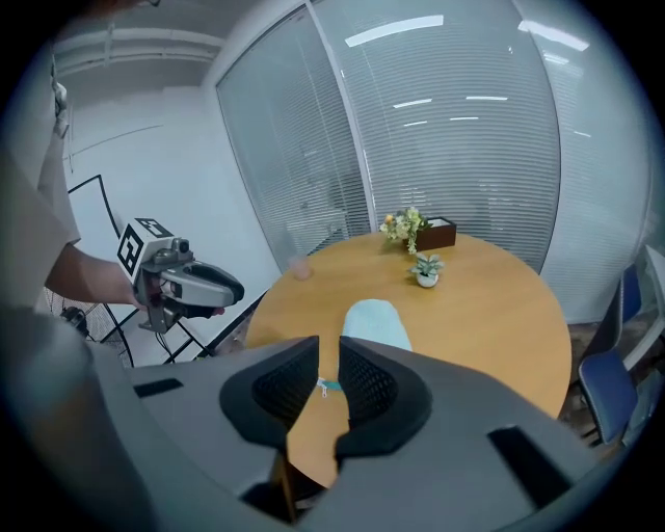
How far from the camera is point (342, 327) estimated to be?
0.383 m

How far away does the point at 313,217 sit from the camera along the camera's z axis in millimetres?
1145

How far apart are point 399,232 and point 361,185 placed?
1.555ft

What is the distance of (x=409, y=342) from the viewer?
0.300m

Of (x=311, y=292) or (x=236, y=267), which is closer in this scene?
(x=311, y=292)

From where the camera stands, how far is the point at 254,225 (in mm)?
1515

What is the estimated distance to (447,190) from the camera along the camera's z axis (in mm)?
654

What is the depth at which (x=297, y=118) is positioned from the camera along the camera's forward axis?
778mm

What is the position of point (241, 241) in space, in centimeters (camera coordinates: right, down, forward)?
(-91.7, -21.3, 146.5)

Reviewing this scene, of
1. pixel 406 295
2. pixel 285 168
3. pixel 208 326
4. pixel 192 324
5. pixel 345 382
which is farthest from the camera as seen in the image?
pixel 208 326

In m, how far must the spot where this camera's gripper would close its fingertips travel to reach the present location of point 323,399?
0.245

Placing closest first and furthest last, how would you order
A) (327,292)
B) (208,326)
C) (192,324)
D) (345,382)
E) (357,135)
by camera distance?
1. (345,382)
2. (327,292)
3. (357,135)
4. (192,324)
5. (208,326)

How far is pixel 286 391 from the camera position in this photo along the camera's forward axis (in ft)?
0.227

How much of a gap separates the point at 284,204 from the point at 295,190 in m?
0.179

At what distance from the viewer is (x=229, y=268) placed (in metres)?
1.412

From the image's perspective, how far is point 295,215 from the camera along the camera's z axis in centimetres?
121.4

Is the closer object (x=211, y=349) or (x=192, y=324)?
(x=192, y=324)

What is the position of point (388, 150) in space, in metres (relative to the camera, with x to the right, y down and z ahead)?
(0.294, -0.585, 0.688)

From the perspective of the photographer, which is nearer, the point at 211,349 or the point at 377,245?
the point at 377,245

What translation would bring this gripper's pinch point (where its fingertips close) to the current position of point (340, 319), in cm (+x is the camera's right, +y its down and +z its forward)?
(3.1, 10.2, 30.3)

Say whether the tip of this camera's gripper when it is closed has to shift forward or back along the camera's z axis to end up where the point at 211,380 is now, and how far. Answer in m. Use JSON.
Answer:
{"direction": "back", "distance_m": 0.063}

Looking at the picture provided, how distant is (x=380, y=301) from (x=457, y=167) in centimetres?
77.8

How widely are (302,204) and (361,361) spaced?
117.6cm

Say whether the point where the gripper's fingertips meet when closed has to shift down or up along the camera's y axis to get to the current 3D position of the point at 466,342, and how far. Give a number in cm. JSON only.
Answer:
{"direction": "down", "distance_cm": 11.7}

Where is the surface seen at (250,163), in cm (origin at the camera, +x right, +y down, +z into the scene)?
(-69.0, -84.8, 112.7)

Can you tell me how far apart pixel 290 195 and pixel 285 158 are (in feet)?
0.914

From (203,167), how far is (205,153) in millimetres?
148
